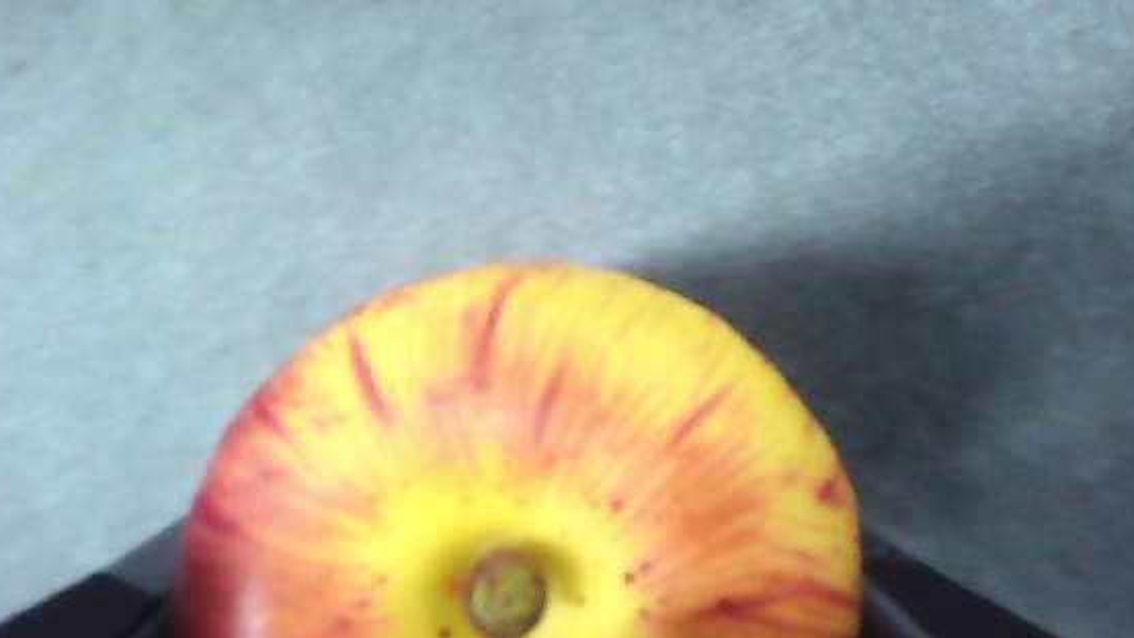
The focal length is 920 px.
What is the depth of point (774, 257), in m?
0.14
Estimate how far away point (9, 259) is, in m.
0.15
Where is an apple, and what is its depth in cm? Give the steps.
Location: (528, 497)
Edges: (187, 533), (856, 533)
Span in the image = 856 - 187 = 669 px
Physical span ≈ 5.8 cm
Depth = focal length × physical span / span in the image = 920 × 5.8 / 669 = 8.0 cm
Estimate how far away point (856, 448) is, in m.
0.14
